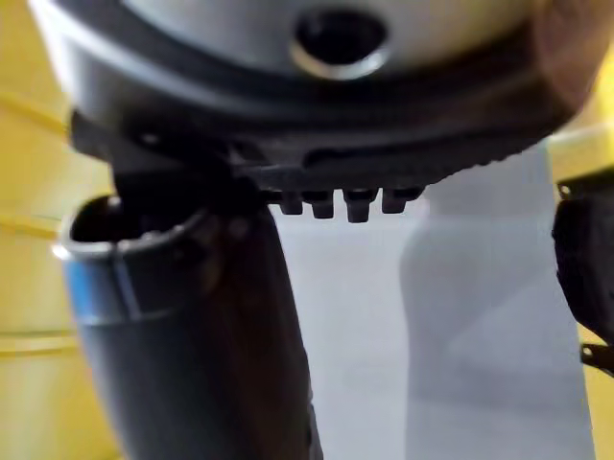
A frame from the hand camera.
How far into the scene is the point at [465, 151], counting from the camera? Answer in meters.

0.063

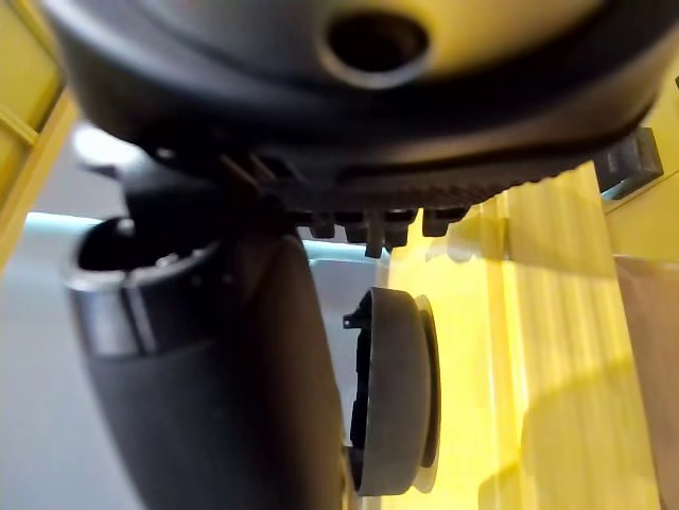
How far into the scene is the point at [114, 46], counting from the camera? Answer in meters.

0.043

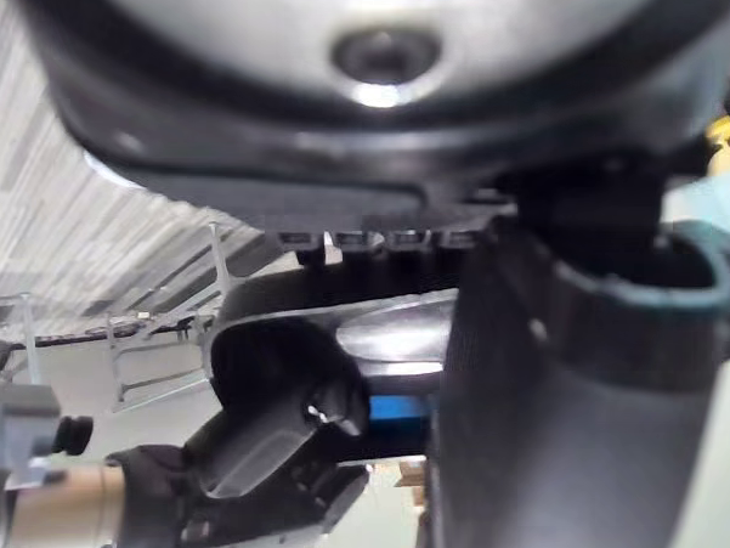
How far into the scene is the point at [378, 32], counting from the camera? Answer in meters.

0.039

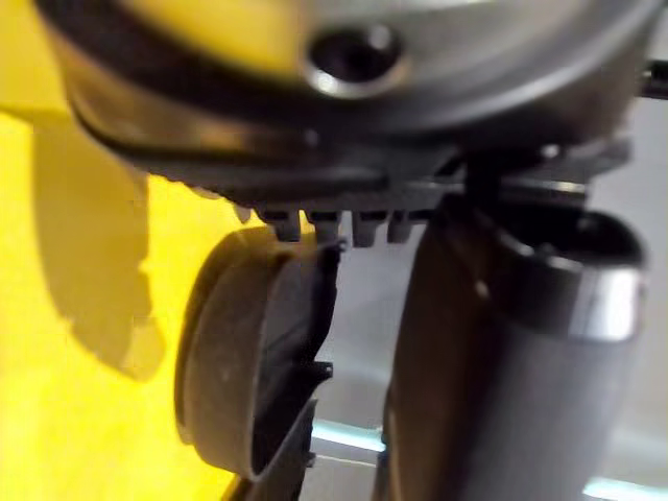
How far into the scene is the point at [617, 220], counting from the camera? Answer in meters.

0.052

